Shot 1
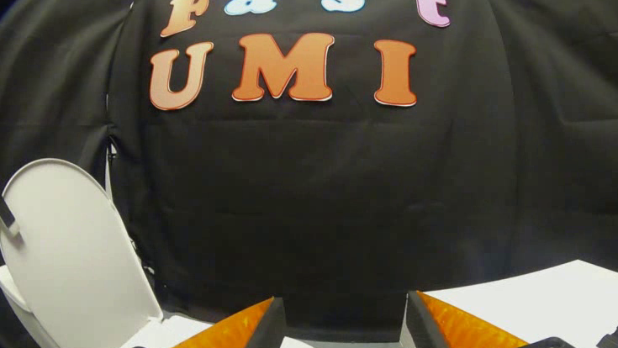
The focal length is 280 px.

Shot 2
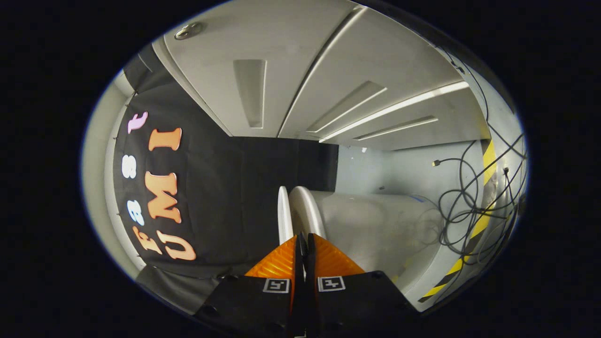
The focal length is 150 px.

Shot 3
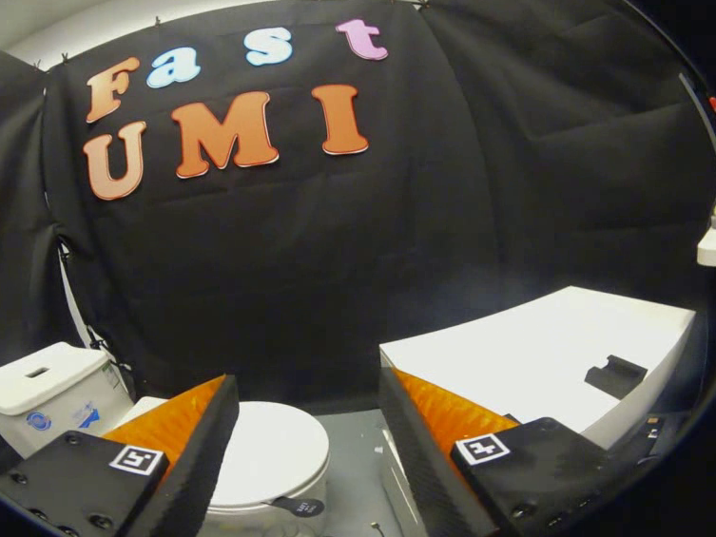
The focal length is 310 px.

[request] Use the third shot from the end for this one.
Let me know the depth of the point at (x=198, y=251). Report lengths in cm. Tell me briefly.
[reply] Around 107 centimeters.
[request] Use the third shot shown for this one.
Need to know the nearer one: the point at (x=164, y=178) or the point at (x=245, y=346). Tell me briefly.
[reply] The point at (x=164, y=178) is the nearer one.
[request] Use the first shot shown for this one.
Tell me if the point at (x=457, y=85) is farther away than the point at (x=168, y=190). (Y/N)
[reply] N.
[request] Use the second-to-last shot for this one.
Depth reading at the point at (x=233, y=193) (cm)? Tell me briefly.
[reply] Depth: 90 centimeters.
